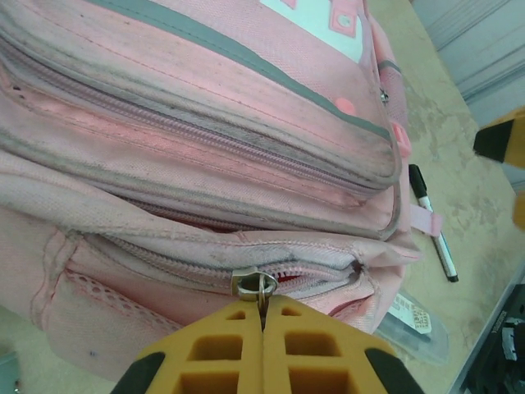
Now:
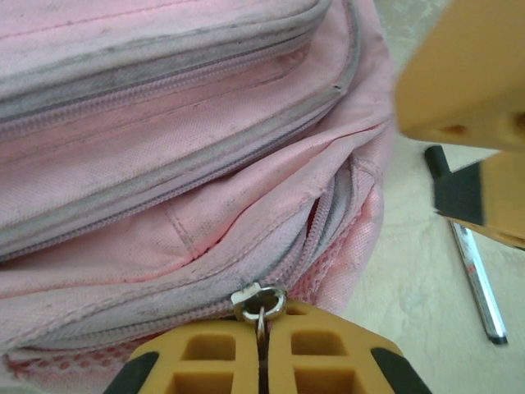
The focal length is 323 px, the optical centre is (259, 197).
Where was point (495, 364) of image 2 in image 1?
[456, 291]
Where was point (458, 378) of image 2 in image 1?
[440, 299]
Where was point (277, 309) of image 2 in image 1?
moved
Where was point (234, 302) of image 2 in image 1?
moved
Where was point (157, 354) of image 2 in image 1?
on the gripper
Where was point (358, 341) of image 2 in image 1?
on the gripper
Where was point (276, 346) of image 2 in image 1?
on the gripper
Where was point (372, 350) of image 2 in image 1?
on the gripper
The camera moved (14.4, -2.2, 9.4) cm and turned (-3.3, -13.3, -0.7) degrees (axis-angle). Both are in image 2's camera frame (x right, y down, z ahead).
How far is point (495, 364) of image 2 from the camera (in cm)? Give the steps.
Match in image 1: (456, 291)
Lens distortion: small
Without the rotation = (456, 291) rotated by (3.3, 13.3, 0.7) degrees = (572, 291)
Parallax in x = 572 - 495 = 77 px
Pixels from centre = 572 - 259 = 313 px
Depth = (focal length * move right - pixels from centre * move ahead) / parallax = (323 * 14.4 - 313 * 9.4) / 77 = (4651.2 - 2942.2) / 77 = 1709 / 77 = 22.2 cm
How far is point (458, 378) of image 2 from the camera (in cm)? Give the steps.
Match in image 1: (440, 299)
Lens distortion: small
Without the rotation = (440, 299) rotated by (3.3, 13.3, 0.7) degrees = (549, 298)
Parallax in x = 549 - 458 = 91 px
Pixels from centre = 549 - 259 = 290 px
Depth = (focal length * move right - pixels from centre * move ahead) / parallax = (323 * 14.4 - 290 * 9.4) / 91 = (4651.2 - 2726) / 91 = 1925.2 / 91 = 21.2 cm
